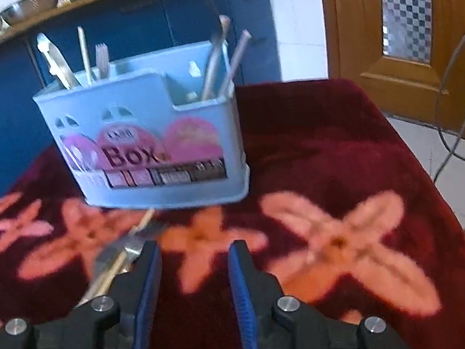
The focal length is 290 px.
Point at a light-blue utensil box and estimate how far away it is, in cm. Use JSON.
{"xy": [137, 137], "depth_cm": 25.1}
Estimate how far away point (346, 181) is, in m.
0.269
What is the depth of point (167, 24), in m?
0.913
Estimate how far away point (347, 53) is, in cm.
126.8
